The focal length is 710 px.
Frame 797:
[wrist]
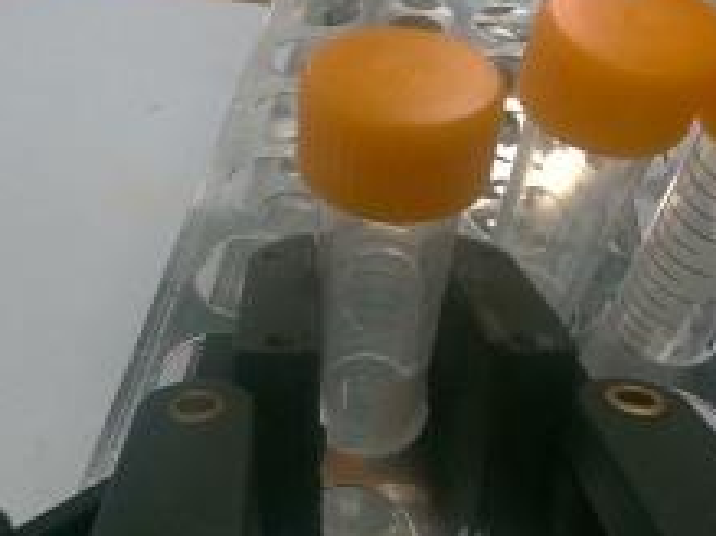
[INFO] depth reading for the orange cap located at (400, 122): 0.06 m
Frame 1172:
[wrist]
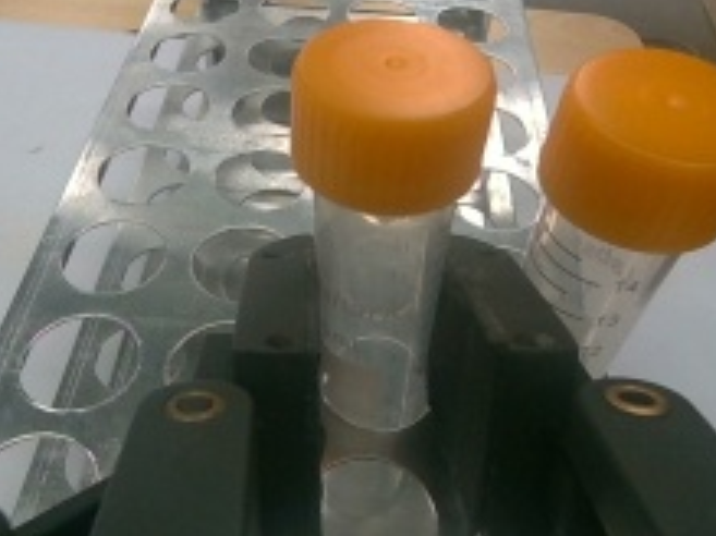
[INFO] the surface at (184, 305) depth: 0.12 m
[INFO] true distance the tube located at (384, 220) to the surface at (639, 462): 0.03 m
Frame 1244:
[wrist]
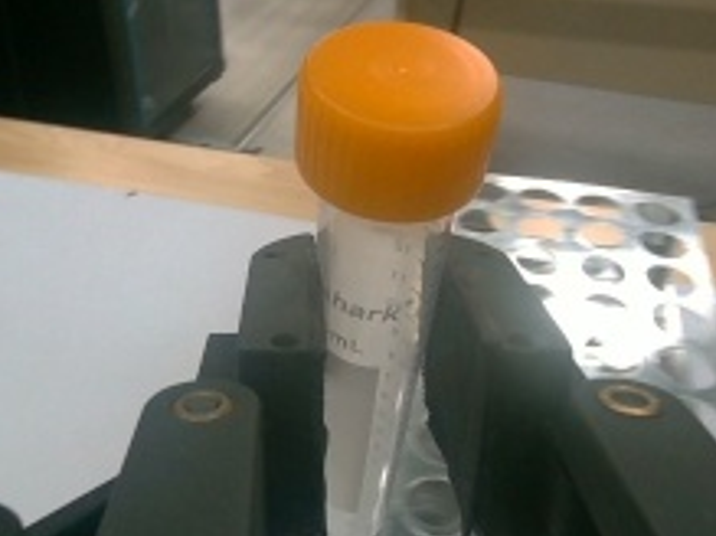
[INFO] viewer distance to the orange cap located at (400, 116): 0.06 m
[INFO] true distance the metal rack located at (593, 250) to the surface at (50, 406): 0.23 m
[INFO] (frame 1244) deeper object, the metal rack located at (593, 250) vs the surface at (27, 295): the surface at (27, 295)
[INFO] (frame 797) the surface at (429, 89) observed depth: 0.06 m
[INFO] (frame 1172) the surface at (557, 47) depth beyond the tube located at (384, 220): 0.31 m
